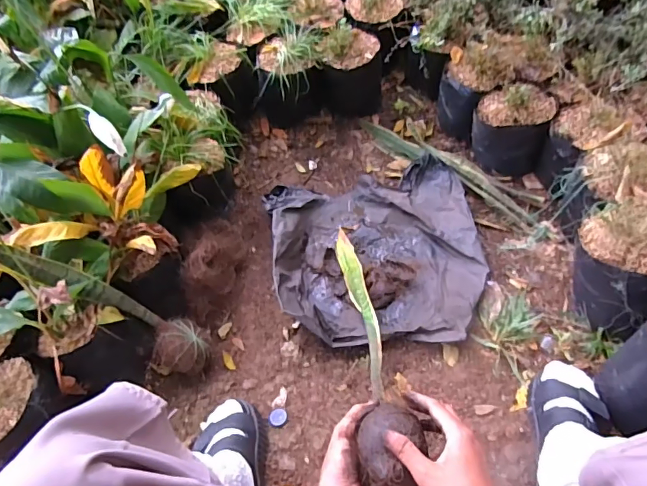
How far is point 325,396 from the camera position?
2.623 feet

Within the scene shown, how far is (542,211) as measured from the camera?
972 mm

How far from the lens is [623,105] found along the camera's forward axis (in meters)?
0.915

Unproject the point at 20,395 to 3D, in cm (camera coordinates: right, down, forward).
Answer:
(-47.7, 24.0, 71.7)

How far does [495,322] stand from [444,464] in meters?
0.483

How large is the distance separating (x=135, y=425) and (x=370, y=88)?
95.8 centimetres

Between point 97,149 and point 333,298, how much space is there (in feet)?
1.690

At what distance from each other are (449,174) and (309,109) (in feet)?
1.325

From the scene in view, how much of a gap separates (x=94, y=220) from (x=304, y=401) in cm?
51.7

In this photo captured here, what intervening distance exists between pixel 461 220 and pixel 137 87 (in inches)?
32.42

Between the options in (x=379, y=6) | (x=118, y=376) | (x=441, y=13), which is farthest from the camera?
(x=379, y=6)

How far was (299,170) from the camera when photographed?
45.23 inches

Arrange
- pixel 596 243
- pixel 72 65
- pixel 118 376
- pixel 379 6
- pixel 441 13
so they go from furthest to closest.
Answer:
pixel 379 6 → pixel 441 13 → pixel 72 65 → pixel 118 376 → pixel 596 243

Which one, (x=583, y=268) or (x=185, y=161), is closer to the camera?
(x=583, y=268)

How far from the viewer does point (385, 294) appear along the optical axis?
2.971ft

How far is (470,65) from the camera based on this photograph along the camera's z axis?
40.09 inches

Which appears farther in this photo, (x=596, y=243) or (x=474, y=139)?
(x=474, y=139)

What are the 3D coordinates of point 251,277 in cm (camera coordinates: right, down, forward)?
(-15.7, 7.5, 98.9)

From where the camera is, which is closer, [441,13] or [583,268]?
[583,268]

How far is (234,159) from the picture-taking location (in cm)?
104.9

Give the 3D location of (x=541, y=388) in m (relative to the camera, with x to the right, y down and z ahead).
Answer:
(0.329, 0.219, 0.689)

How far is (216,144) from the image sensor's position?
3.287 feet

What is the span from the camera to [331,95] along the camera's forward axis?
3.763 ft
